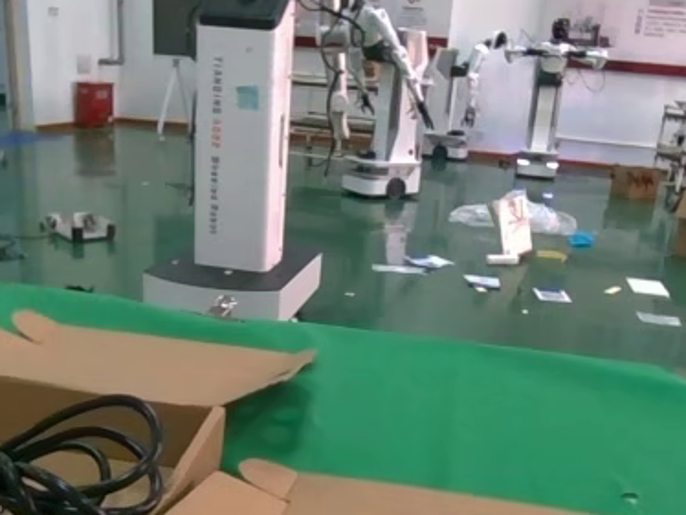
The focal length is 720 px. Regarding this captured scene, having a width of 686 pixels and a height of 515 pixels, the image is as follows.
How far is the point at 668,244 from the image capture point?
4.921m

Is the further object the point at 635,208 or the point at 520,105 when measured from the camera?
the point at 520,105

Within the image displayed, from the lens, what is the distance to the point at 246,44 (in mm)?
2486

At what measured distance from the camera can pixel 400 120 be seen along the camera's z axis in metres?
5.784

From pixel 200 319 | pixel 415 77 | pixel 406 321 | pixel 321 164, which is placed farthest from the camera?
pixel 321 164

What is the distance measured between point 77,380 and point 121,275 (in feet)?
10.094

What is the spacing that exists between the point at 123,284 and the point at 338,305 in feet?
3.272

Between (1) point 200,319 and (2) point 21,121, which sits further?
(2) point 21,121

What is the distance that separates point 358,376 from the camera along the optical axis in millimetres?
674

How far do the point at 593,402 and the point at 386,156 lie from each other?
17.244 feet

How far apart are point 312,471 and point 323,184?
5.615 meters

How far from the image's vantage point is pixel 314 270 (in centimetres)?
293.2

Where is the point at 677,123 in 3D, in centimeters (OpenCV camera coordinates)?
(289.7, -115.4, 624.5)

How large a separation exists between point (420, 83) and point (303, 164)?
1.181 meters

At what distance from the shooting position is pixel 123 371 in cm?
58.5

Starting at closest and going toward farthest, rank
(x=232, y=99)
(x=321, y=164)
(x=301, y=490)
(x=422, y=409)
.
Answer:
(x=301, y=490), (x=422, y=409), (x=232, y=99), (x=321, y=164)

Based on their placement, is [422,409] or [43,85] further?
[43,85]

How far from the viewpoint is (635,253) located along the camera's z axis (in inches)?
180.15

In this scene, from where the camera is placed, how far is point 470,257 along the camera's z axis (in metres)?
4.221

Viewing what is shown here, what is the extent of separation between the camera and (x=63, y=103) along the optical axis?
676.7 cm

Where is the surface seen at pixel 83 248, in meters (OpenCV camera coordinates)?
(-1.386, -0.044, 3.885)

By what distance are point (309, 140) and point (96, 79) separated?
234.7 cm

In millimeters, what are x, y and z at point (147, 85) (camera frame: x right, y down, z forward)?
(-1887, -1656, 7156)
